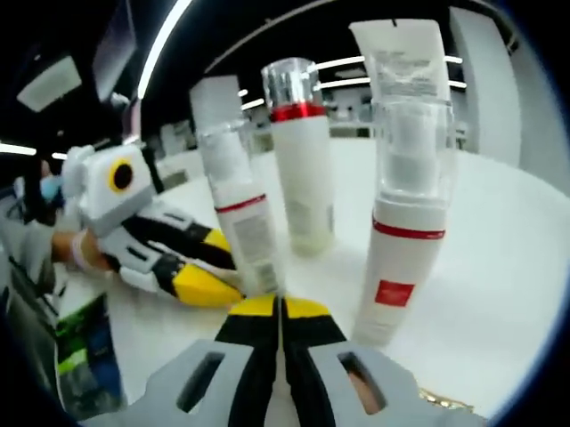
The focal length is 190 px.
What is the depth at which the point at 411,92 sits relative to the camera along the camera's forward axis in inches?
2.74

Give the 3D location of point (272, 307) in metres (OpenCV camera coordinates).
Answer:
(-0.005, 0.051, 0.094)

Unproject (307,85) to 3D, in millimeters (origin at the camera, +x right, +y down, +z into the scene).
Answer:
(19, -97, 117)

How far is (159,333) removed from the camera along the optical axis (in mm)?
108

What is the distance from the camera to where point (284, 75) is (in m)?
0.109

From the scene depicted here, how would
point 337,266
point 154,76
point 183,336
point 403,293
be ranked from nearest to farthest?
point 403,293
point 183,336
point 337,266
point 154,76

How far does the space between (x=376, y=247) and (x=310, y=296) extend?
0.290ft

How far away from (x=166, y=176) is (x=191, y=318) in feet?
6.596

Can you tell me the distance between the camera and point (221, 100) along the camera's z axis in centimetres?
369.0

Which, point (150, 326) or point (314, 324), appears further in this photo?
point (150, 326)

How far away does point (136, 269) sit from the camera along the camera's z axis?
10.7 centimetres

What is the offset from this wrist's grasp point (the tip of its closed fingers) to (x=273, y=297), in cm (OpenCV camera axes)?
(-1.6, -0.4, -1.9)

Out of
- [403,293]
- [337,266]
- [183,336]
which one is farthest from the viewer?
[337,266]

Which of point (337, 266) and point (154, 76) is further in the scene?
point (154, 76)

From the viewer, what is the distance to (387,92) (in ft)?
0.261

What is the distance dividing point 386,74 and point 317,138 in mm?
71

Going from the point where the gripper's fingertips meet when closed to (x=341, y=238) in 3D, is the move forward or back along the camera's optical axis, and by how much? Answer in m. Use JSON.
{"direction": "forward", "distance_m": 0.061}

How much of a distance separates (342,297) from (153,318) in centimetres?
16.3

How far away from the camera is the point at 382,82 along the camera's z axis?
0.079 metres

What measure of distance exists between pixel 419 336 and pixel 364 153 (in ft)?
1.789

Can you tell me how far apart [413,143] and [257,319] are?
0.309ft

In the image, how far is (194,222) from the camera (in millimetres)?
166

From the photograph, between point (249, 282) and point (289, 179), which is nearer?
point (249, 282)

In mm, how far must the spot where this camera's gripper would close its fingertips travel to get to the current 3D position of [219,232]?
85

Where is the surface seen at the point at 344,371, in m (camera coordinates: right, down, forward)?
(0.020, 0.051, 0.043)

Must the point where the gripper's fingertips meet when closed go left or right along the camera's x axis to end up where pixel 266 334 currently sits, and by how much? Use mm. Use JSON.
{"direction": "left", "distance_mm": 18}

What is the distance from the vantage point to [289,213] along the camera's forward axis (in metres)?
0.167
